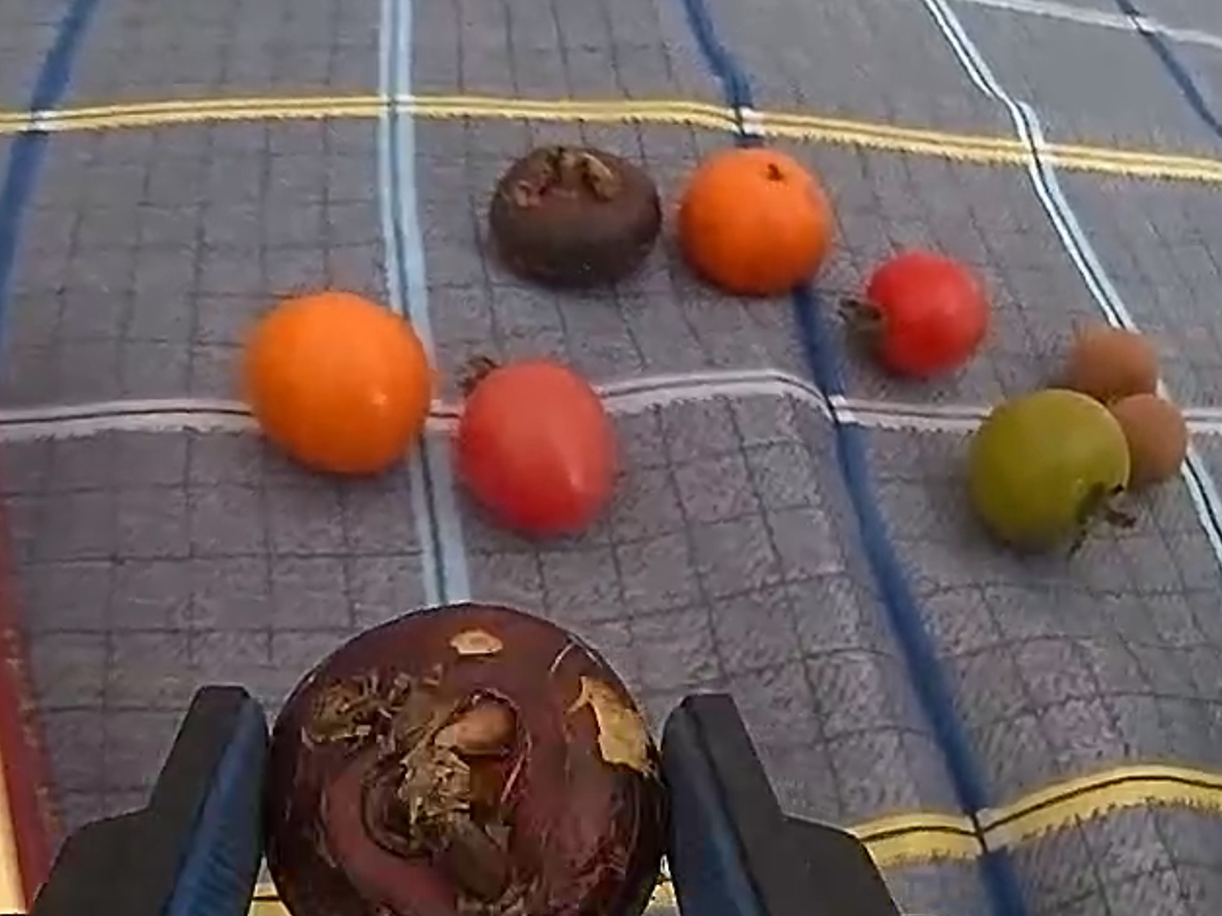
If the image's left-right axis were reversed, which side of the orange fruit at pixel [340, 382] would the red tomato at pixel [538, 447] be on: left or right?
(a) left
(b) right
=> (a) left
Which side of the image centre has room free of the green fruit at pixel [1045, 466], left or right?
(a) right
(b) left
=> (b) left
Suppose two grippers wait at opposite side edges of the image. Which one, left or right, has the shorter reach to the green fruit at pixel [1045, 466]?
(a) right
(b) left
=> (a) right
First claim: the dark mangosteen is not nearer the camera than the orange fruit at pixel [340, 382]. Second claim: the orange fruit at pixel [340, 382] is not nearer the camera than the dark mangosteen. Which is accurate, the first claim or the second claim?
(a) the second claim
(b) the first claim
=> (a) the second claim
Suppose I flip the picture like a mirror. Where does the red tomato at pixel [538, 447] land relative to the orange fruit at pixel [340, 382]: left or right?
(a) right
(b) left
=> (b) left
